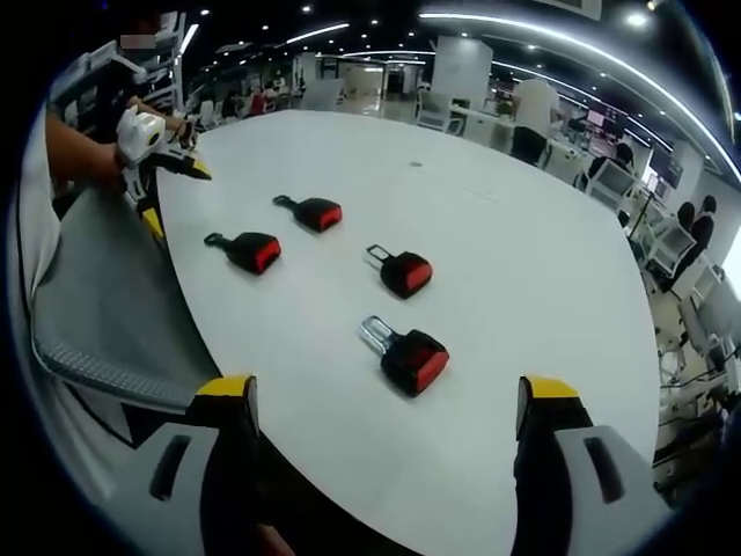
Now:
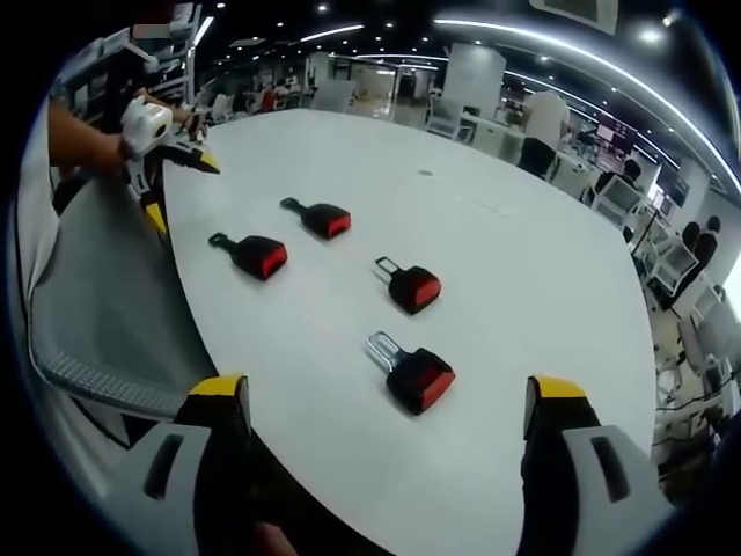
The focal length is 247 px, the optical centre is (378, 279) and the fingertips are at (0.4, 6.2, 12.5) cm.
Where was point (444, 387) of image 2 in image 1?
[438, 367]
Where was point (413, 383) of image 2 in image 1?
[407, 365]
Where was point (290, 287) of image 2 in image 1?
[284, 280]
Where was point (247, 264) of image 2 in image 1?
[242, 260]
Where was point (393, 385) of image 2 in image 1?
[387, 367]
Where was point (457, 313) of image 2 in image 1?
[450, 295]
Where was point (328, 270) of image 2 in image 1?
[321, 261]
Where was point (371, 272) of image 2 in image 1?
[363, 261]
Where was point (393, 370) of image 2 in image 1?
[386, 352]
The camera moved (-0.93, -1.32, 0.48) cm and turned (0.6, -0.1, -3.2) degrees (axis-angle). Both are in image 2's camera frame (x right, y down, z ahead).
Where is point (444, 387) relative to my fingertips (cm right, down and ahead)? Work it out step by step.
Match in image 1: (438, 367)
Lens distortion: too large to triangulate
Depth by eye ~ 21.1 cm
Right of the camera ~ 6.2 cm
Down from the camera ~ 10.2 cm
Offset = (right, down, depth) - fingertips = (6.2, 10.2, 21.1) - (0.4, 6.2, 12.5) = (5.8, 4.0, 8.6) cm
Is that point where the fingertips would close? no
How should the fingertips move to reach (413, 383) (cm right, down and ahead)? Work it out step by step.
Match in image 1: (407, 365)
Lens distortion: too large to triangulate
Depth by eye ~ 20.5 cm
Right of the camera ~ 3.1 cm
Down from the camera ~ 9.4 cm
Offset = (right, down, depth) - fingertips = (3.1, 9.4, 20.5) - (0.4, 6.2, 12.5) = (2.7, 3.2, 8.0) cm
Is that point where the fingertips would close? no
